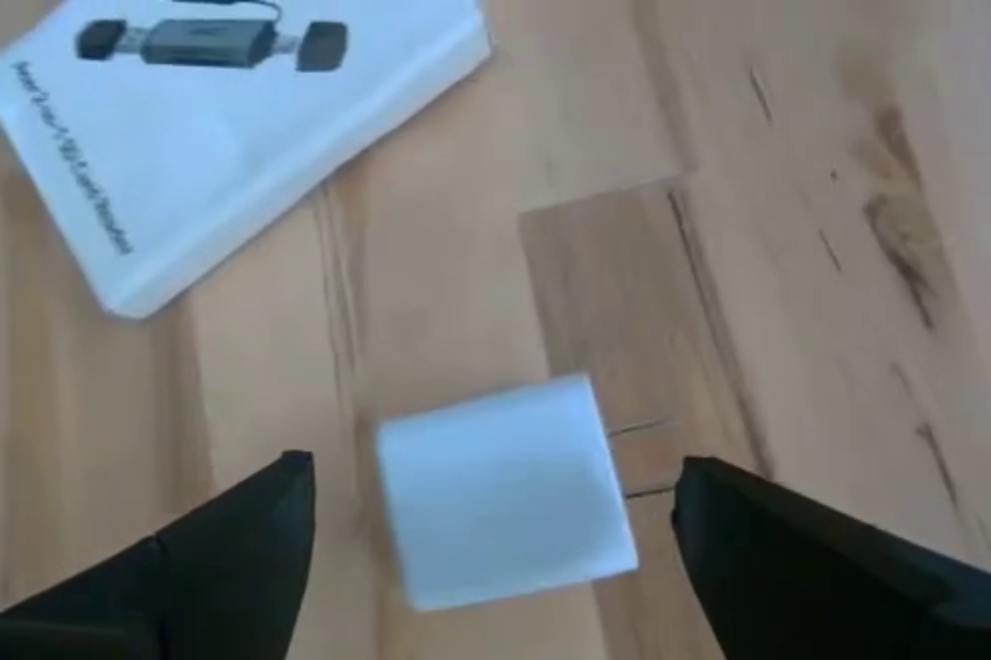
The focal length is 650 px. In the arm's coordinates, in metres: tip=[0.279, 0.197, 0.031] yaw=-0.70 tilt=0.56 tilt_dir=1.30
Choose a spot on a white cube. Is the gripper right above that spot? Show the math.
White cube: pixel (500, 520)
Going straight down, the gripper lands at: (517, 473)
Offset right in the image ≈ -0.003 m
Offset up in the image ≈ -0.009 m
Image right, in the arm's axes = (cos(yaw), sin(yaw)) = (cos(-0.70), sin(-0.70)) = (0.765, -0.644)
Image up, in the arm's axes = (-sin(yaw), cos(yaw)) = (0.644, 0.765)
Move = offset right · image right + offset up · image up = -0.003 · (0.765, -0.644) + (-0.009) · (0.644, 0.765) = (-0.008, -0.005) m
Target = tip + move = (0.279, 0.197) + (-0.008, -0.005) = (0.271, 0.192) m
Length of the move = √((-0.008)² + (-0.005)²) = 0.009 m
Lined up (within 0.02 m)? 0.009 < 0.02, so yes
